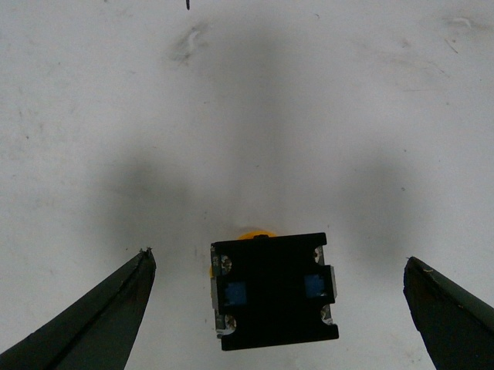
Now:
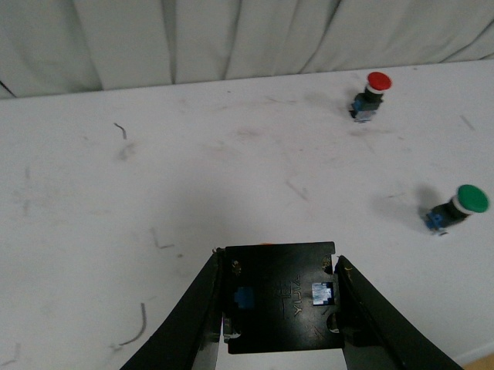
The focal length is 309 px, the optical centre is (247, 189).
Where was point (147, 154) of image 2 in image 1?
[235, 54]
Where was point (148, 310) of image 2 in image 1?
out of view
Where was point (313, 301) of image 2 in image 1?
moved
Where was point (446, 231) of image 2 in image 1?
out of view
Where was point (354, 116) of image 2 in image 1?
out of view
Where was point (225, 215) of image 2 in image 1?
[402, 234]
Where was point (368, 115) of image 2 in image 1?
out of view
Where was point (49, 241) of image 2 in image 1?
[25, 245]
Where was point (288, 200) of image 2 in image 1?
out of view
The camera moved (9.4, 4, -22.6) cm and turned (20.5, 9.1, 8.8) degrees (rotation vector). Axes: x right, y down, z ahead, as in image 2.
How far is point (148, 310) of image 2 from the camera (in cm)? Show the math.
In image 1: out of view, so can't triangulate
Depth by eye ≈ 31.8 cm
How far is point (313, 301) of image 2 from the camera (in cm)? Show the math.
In image 1: it moved, so can't triangulate
Depth by eye ≈ 8.5 cm
